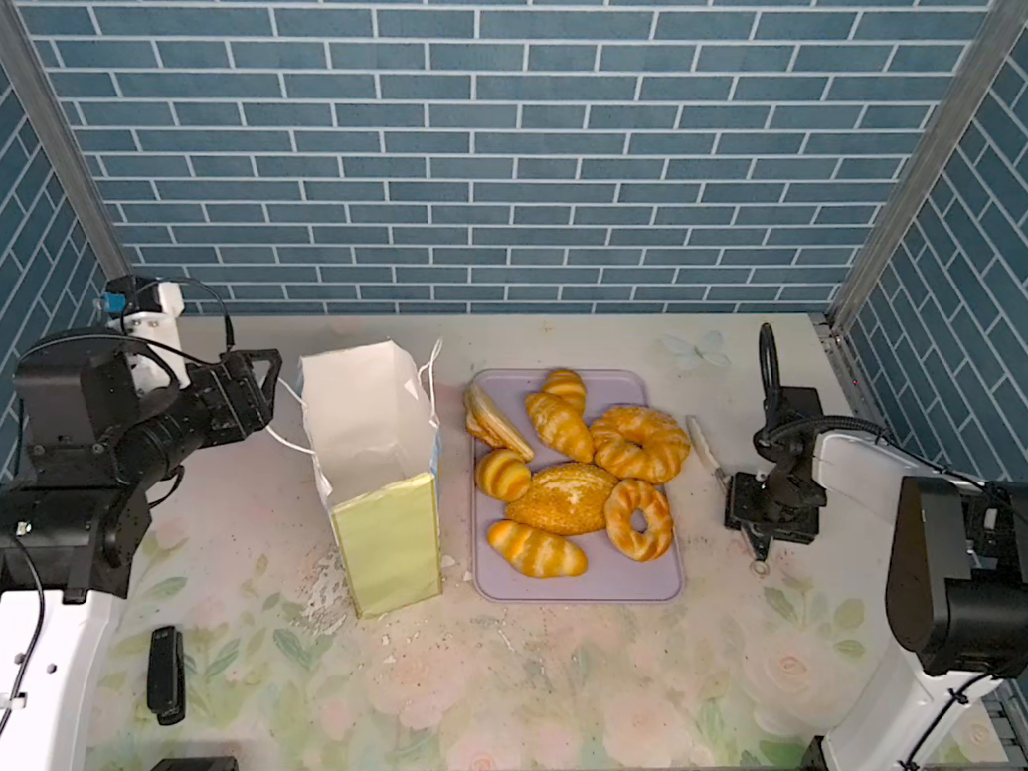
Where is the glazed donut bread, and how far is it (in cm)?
(643, 495), 96.0 cm
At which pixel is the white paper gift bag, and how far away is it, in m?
(369, 428), 0.975 m
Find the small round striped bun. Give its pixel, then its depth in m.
(504, 475), 0.968 m
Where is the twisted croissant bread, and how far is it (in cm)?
(558, 413), 103.5 cm
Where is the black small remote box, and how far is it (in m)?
(166, 692), 0.813 m
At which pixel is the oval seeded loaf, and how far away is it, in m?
(562, 499), 0.959 m
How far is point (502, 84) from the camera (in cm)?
96.6
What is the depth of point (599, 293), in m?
1.255
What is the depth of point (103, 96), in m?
0.969
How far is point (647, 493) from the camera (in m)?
0.975
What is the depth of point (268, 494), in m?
1.023
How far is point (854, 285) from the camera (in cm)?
121.2
